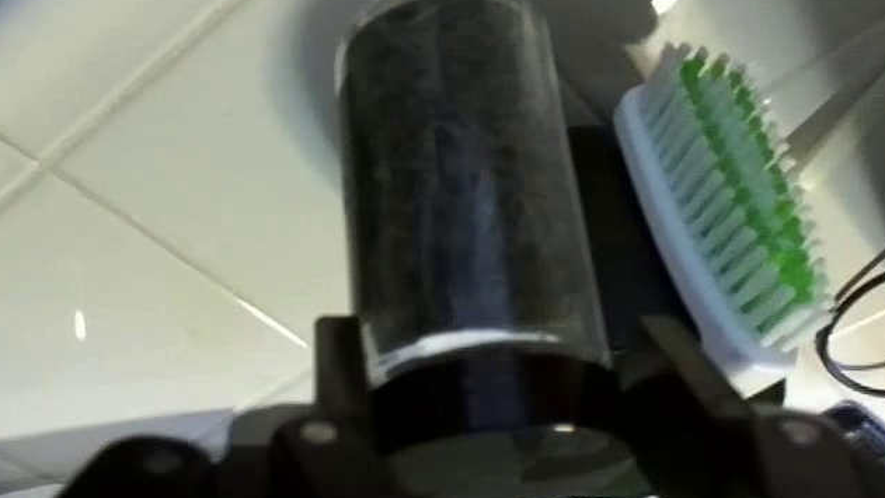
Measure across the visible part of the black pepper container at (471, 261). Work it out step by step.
Physical size ≈ 4.2 cm
Edge pixels: (346, 201), (571, 163)
Size in the image = √((571 - 346)² + (201 - 163)²) = 228 px
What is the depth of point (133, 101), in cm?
34.5
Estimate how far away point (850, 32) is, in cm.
34.8
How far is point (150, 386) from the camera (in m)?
0.455
